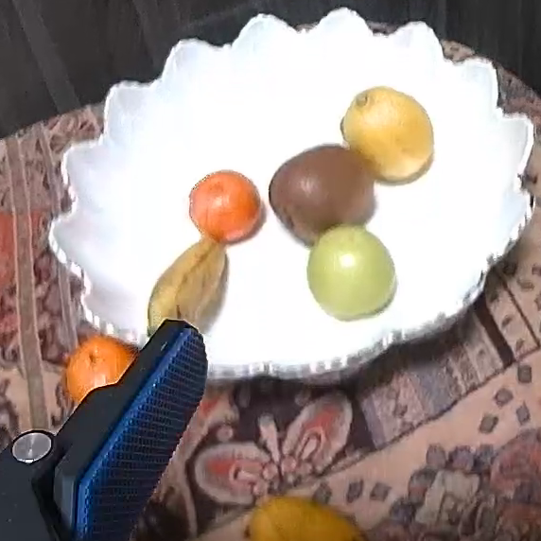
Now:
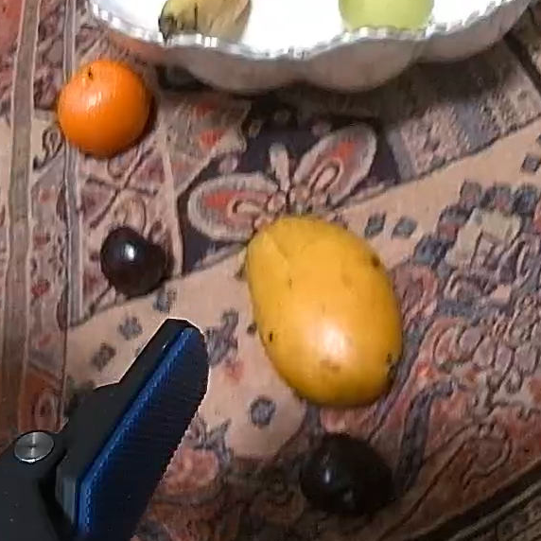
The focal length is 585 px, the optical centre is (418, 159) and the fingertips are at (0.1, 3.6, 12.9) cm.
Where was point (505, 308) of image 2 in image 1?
out of view
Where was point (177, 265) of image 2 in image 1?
[192, 524]
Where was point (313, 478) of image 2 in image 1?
out of view
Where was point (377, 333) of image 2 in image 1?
out of view
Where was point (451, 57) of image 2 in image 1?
[412, 342]
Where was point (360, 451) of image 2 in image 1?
out of view
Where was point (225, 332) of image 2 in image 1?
out of view
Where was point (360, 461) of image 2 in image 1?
out of view
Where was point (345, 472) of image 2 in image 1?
out of view
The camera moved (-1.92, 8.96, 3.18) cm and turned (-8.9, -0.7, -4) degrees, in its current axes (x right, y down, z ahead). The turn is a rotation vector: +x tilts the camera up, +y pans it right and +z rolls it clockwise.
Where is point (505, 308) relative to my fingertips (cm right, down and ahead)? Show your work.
Match in image 1: out of view, so can't triangulate
Depth ≈ 21.4 cm
Right of the camera ≈ 3.3 cm
Down from the camera ≈ 5.6 cm
Offset = (right, down, depth) − fingertips = (3.3, 5.6, 21.4) − (0.1, 3.6, 12.9) = (3.2, 2.0, 8.5) cm
Would the fingertips close on that exact spot? no
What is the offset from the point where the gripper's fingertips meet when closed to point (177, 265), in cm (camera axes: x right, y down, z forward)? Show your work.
Match in image 1: (192, 524)
Lens distortion: too large to triangulate
Depth ≈ 22.4 cm
Right of the camera ≈ -10.0 cm
Down from the camera ≈ 4.4 cm
Offset = (right, down, depth) − fingertips = (-10.0, 4.4, 22.4) − (0.1, 3.6, 12.9) = (-10.1, 0.8, 9.5) cm
Would the fingertips close on that exact spot? no
